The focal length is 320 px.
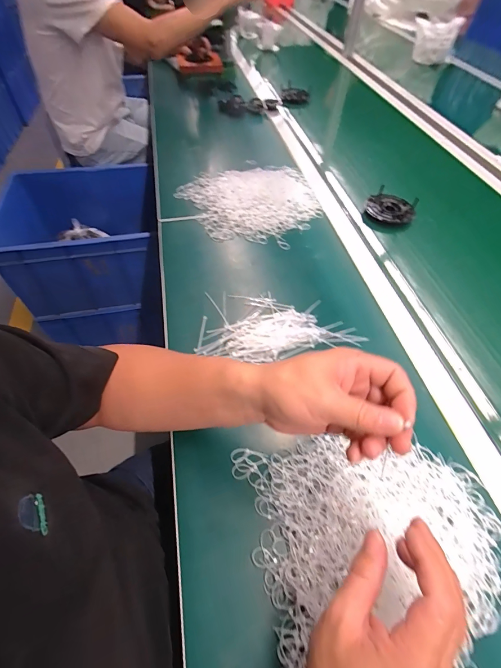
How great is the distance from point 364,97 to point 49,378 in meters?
1.392

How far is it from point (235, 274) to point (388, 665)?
489mm

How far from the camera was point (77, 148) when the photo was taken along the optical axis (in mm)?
1183

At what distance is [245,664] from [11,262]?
1001 mm

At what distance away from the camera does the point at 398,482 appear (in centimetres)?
34.7

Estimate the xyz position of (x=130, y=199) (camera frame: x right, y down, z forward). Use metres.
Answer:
(-0.450, -0.508, 1.214)

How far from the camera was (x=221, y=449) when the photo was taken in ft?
1.251

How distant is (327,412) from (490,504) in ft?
0.855

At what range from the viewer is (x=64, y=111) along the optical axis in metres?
1.115

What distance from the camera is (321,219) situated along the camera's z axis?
67.6cm

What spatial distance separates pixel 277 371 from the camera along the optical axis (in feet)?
0.881

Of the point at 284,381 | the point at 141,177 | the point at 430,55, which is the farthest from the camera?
the point at 430,55

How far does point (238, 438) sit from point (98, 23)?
3.841 feet

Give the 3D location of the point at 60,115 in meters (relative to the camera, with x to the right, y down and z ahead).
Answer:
(-0.658, -0.756, 1.117)

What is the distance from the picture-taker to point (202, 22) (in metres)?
0.998

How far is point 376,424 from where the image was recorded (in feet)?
0.802

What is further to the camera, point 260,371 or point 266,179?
point 266,179

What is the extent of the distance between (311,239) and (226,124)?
1.993 feet

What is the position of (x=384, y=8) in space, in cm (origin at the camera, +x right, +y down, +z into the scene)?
(81.1, -197.6, 195.7)

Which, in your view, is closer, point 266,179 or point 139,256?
point 266,179

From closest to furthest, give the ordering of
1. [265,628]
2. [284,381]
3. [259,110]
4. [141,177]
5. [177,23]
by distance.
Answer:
[284,381], [265,628], [177,23], [259,110], [141,177]

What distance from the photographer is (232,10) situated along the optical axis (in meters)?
1.031

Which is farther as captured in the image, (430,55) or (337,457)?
(430,55)
